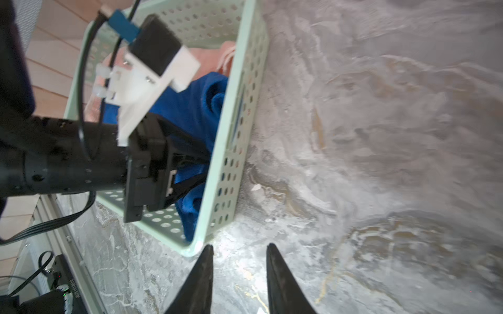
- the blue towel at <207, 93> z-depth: 203 millimeters.
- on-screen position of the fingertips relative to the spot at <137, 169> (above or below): Below.
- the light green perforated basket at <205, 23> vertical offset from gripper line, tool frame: Up by 129 millimeters.
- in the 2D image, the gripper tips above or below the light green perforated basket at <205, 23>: Below.
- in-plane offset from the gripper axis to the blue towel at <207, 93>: Left by 36 millimeters, up by 55 millimeters.
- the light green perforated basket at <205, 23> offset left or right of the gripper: Left by 44 millimeters.
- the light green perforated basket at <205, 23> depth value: 241 millimeters.
